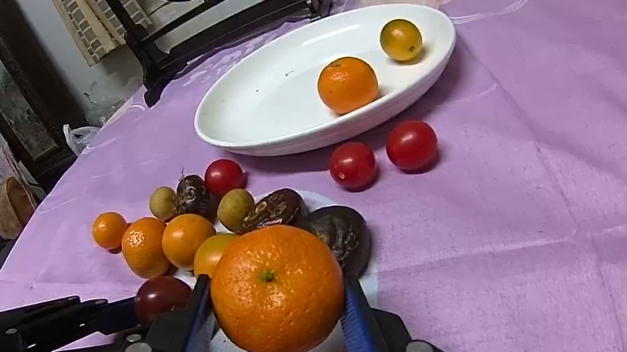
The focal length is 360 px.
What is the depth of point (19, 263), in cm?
39.7
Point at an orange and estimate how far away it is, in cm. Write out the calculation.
Pixel: (276, 284)
Edges: (214, 307), (342, 275)
Size in pixels = √((342 − 214)² + (307 − 275)²) = 132 px
Real size ≈ 4.1 cm
Depth = focal length × real size / size in pixels = 360 × 4.1 / 132 = 11.2 cm
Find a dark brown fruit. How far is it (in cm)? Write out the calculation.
Pixel: (340, 226)
Edges: (319, 208), (368, 259)
Size in pixels = √((368 − 319)² + (259 − 208)²) = 71 px
Real size ≈ 3.7 cm
Depth = focal length × real size / size in pixels = 360 × 3.7 / 71 = 18.8 cm
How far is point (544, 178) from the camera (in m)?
0.147
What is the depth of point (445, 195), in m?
0.177
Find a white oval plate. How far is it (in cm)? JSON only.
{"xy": [263, 107], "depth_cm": 35.3}
